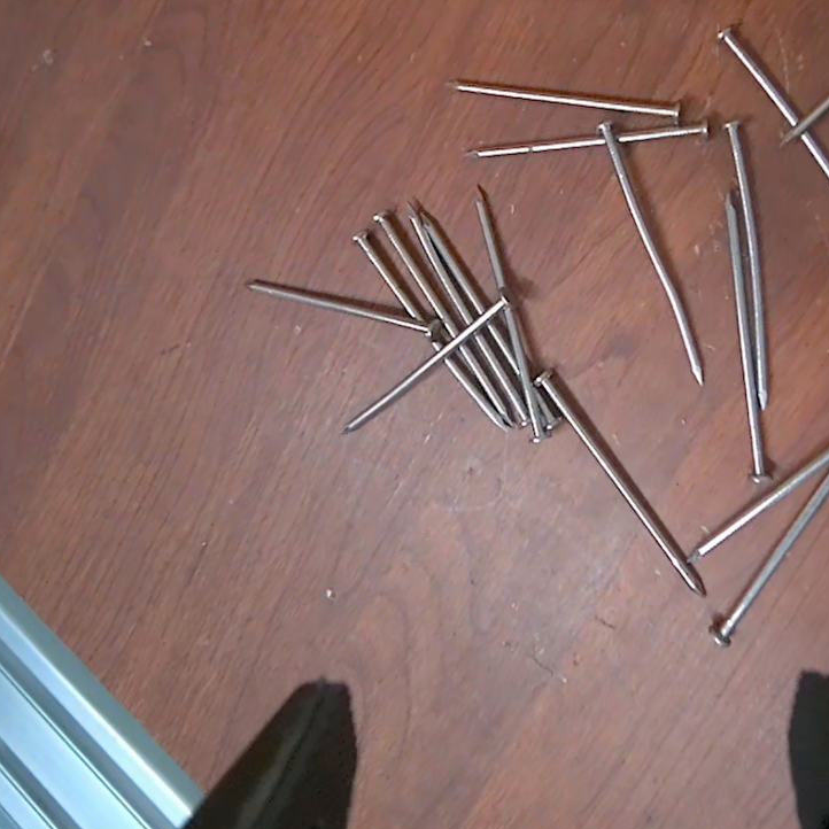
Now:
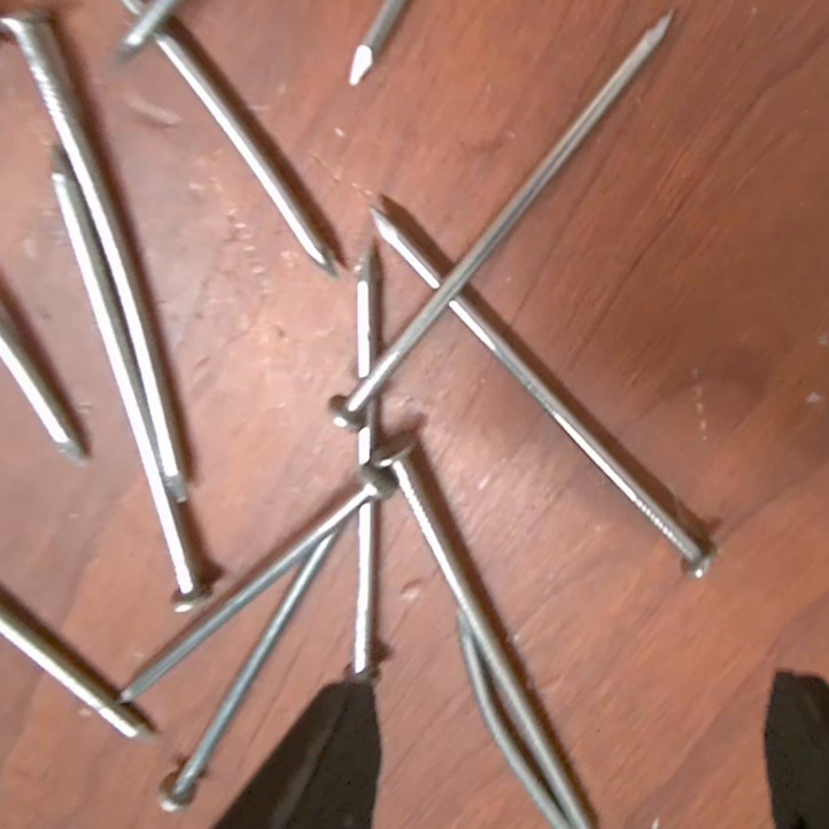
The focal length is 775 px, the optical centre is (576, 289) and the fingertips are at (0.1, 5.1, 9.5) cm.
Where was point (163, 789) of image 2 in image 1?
[701, 643]
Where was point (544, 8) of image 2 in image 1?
out of view
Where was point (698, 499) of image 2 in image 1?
out of view
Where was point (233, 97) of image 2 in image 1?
out of view
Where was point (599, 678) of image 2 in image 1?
out of view
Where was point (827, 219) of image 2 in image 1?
out of view
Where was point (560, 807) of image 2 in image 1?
out of view
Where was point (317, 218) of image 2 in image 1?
out of view
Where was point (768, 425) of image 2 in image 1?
out of view
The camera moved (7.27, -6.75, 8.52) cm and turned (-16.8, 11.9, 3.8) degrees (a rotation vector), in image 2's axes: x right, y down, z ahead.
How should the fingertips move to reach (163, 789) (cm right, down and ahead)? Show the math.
In image 1: (701, 643)
Lens distortion: small
With the camera's turn undone = (701, 643) rotated by (16.8, -11.9, -3.8) degrees = (548, 388)
Parallax in y = 388 - 789 = -401 px
Pixels from centre = 388 - 289 = 99 px
Depth = (focal length * move down - pixels from centre * move ahead) / parallax = (775 * (-6.75) - 99 * 8.52) / (-401) = (-5231.25 - 843.48) / (-401) = -6074.73 / (-401) = 15.1 cm
Right of the camera: about -8.0 cm
Down from the camera: about 9.1 cm
From the fingertips = (right, down, depth) - fingertips = (-8.0, 9.1, 15.1) - (0.1, 5.1, 9.5) = (-8.1, 4.0, 5.6) cm
Is that point where the fingertips would close? no
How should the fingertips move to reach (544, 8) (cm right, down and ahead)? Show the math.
In image 1: out of view, so can't triangulate
Depth by eye: about 10.7 cm
Right of the camera: about -0.4 cm
Down from the camera: about -3.6 cm
From the fingertips = (right, down, depth) - fingertips = (-0.4, -3.6, 10.7) - (0.1, 5.1, 9.5) = (-0.5, -8.7, 1.2) cm
Is that point where the fingertips would close? no
